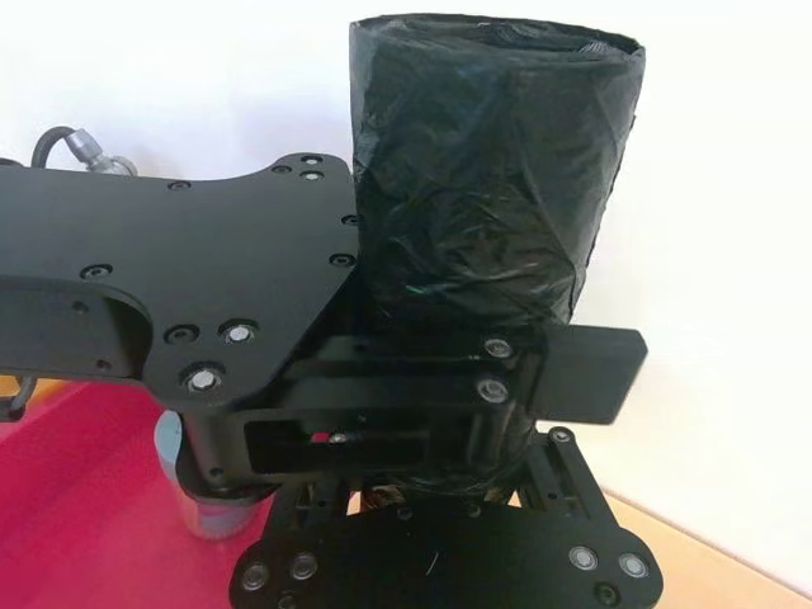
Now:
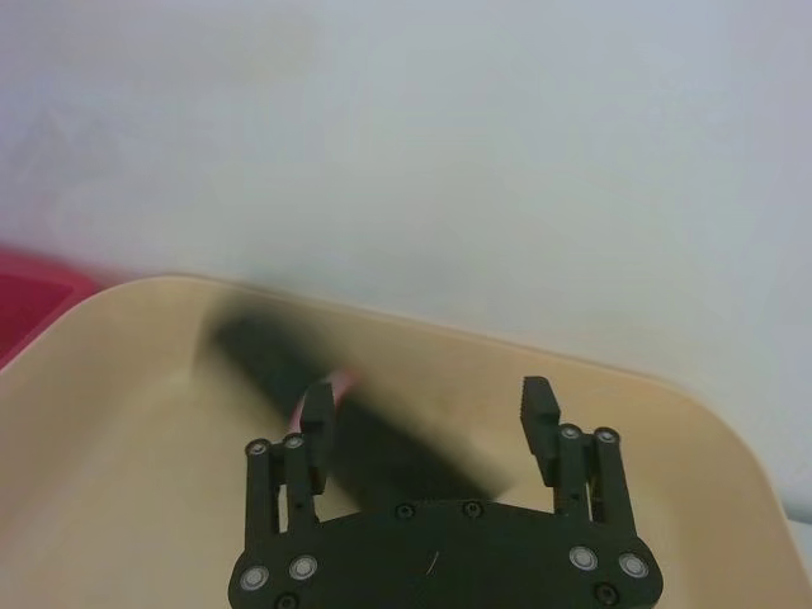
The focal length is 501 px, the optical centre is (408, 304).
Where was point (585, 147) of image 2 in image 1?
out of view
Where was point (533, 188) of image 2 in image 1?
out of view
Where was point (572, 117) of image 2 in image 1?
out of view
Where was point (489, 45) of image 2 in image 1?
out of view
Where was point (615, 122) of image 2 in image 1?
out of view
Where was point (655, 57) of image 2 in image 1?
out of view
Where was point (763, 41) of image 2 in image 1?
out of view
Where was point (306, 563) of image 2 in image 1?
on the gripper
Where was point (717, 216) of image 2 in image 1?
out of view
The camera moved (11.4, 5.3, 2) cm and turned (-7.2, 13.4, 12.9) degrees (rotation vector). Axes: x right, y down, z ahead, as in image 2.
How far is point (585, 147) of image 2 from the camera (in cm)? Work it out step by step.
In image 1: out of view, so can't triangulate
Depth by eye: about 19.2 cm
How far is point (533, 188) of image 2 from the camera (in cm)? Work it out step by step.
In image 1: out of view, so can't triangulate
Depth by eye: about 21.0 cm
